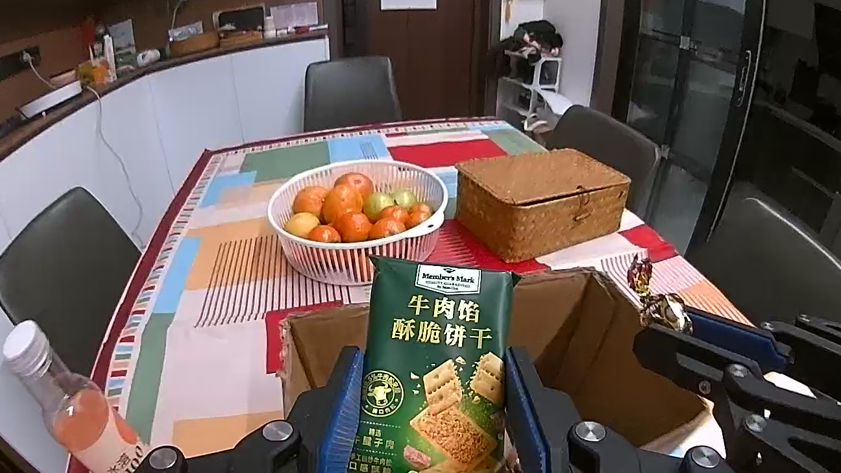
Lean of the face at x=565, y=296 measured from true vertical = 0 degrees
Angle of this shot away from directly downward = 57 degrees
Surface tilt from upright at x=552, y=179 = 88 degrees
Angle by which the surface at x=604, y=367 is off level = 89 degrees
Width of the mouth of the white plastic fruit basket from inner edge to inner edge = 252 mm
